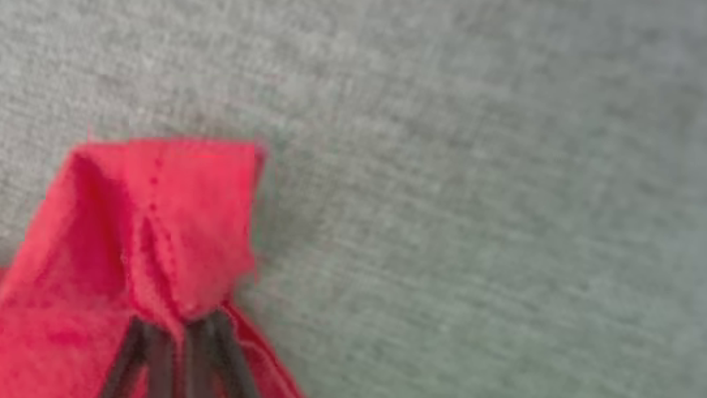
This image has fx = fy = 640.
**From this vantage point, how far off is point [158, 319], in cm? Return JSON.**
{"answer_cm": 8.7}

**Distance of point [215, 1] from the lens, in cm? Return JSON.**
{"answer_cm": 9.2}

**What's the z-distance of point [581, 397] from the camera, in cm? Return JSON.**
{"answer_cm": 9.4}

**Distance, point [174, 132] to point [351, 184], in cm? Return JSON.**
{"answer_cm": 2.6}

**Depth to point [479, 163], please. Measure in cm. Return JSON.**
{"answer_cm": 9.4}

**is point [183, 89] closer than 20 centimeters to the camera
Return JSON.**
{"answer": true}

